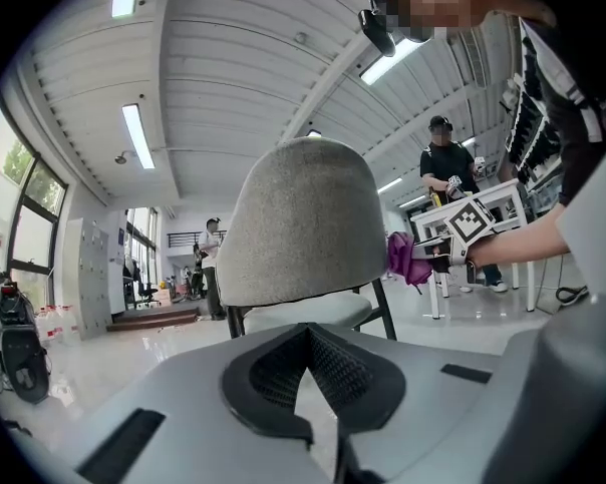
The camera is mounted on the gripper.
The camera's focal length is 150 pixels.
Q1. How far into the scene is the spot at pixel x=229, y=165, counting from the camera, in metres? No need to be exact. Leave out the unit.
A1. 2.86

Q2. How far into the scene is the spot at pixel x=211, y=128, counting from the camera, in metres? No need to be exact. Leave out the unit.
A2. 1.90

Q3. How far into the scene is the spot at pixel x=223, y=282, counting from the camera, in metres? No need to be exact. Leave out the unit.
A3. 0.30

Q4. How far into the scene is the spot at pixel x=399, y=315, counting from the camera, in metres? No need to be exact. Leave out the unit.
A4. 1.24

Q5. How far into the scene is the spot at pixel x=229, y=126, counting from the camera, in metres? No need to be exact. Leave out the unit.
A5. 1.98

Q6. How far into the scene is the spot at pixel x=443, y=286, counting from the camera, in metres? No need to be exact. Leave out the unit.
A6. 1.19

